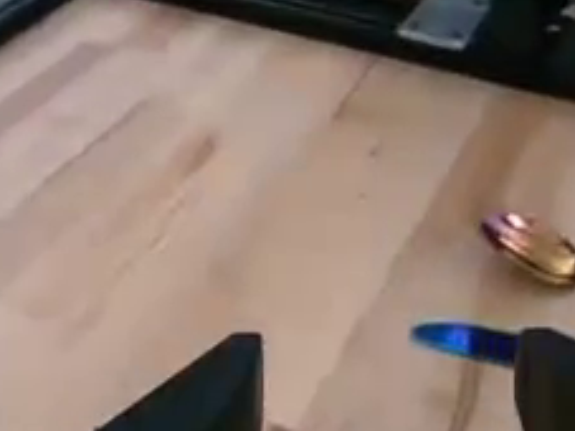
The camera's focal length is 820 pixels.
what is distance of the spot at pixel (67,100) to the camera 0.580 meters
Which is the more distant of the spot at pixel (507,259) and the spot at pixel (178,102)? The spot at pixel (178,102)
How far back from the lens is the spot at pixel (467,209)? 0.482 meters
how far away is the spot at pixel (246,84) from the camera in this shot 0.589 meters
